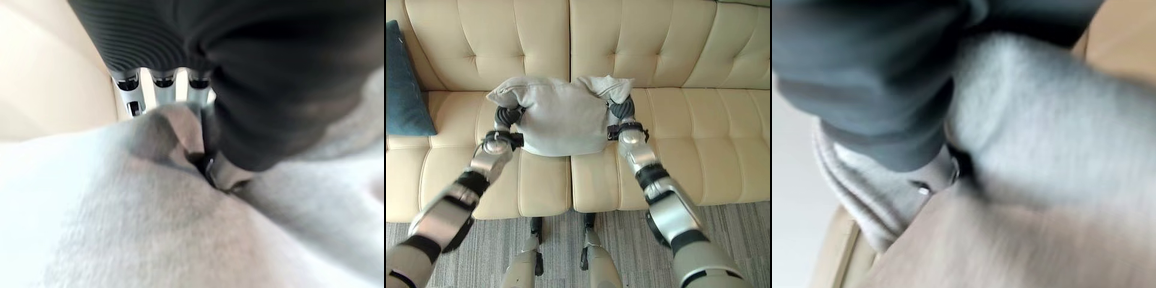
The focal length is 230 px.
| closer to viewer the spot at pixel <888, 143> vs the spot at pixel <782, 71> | The spot at pixel <782, 71> |
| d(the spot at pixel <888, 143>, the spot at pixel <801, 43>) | 5.1 centimetres |
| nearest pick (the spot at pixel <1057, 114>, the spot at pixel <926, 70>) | The spot at pixel <926, 70> |
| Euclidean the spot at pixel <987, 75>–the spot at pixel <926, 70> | 2.6 centimetres |
